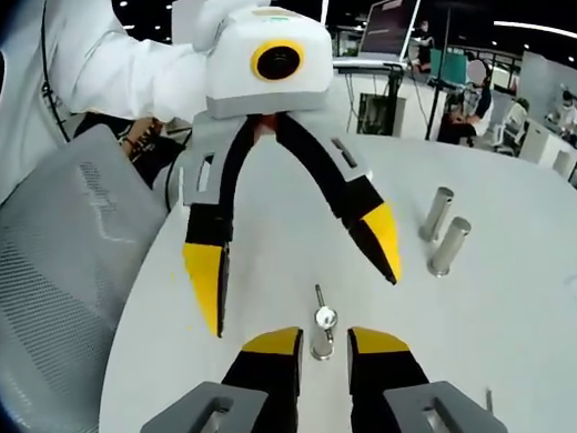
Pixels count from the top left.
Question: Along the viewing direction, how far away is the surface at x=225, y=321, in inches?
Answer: 7.2 inches

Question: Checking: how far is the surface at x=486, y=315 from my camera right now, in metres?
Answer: 0.152 metres

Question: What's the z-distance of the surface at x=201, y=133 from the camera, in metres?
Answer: 0.134 metres

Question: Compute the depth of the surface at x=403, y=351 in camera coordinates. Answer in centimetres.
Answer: 7.3 centimetres

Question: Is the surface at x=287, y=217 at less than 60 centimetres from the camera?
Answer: yes

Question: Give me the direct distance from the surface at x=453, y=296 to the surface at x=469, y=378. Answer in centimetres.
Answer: 8.5 centimetres

